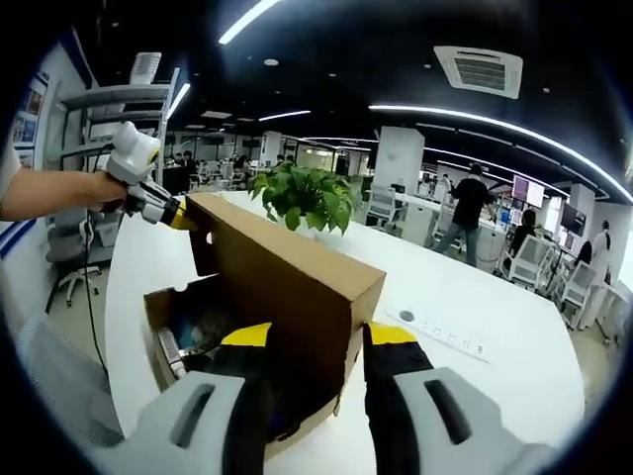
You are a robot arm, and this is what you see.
[request] What is the depth value of the surface at (418, 166) (m)? Round it.
[reply] 5.1 m or so.
[request] Estimate depth: the surface at (425, 158). In m, please. Round it.
[reply] It's 5.2 m away.
[request] What distance is the surface at (326, 145) from the camera at (m)? Round it.
[reply] 5.5 m or so.
